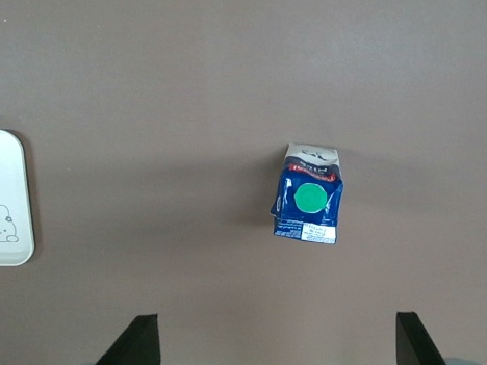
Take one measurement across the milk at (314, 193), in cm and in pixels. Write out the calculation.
Real span ≈ 7.0 cm
Edge pixels: (277, 189), (340, 197)
Span in the image = √((340 − 277)² + (197 − 189)²) = 64 px
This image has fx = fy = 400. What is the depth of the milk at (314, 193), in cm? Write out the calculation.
Distance = focal length × real span ÷ span in the image = 400 × 7.0 ÷ 64 = 43.8 cm
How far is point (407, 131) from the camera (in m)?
0.626
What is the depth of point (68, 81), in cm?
60.7
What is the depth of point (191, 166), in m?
0.633
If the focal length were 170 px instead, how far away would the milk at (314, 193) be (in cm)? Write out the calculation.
Distance = focal length × real span ÷ span in the image = 170 × 7.0 ÷ 64 = 18.6 cm
